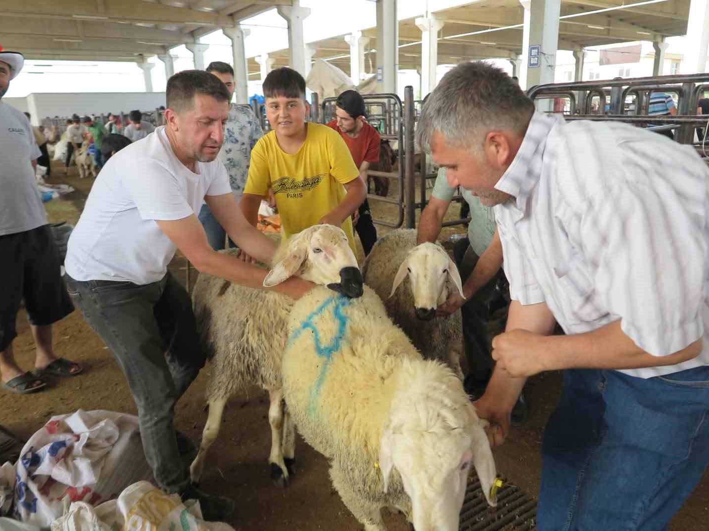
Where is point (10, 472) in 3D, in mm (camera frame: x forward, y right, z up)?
(1955, -1408, -847)

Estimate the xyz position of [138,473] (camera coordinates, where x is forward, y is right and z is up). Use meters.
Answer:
(2.16, -0.98, -0.94)

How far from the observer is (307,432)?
6.52 ft

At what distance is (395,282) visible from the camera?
8.49 ft

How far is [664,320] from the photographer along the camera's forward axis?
0.92 meters

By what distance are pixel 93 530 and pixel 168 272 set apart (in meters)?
1.15

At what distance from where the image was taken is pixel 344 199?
2744 millimetres

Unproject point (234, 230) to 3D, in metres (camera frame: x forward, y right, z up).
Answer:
(2.40, -0.60, 0.17)

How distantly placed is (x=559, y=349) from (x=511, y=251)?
398 millimetres

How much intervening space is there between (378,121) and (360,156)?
30.8 feet

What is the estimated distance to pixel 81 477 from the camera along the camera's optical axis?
6.22 feet

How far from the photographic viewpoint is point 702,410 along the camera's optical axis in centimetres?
116

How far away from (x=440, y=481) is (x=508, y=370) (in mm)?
371

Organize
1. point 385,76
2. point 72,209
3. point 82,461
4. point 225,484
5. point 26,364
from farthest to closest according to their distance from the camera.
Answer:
1. point 385,76
2. point 72,209
3. point 26,364
4. point 225,484
5. point 82,461

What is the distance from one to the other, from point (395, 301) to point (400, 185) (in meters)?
2.91

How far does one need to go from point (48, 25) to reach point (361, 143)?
21.2 metres

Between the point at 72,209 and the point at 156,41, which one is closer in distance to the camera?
the point at 72,209

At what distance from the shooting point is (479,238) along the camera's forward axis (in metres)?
2.91

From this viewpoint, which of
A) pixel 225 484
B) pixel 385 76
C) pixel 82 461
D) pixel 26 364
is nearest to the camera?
pixel 82 461

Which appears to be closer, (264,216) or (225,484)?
(225,484)

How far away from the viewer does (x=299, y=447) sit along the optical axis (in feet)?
9.06

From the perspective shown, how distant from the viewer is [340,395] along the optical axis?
1786 mm
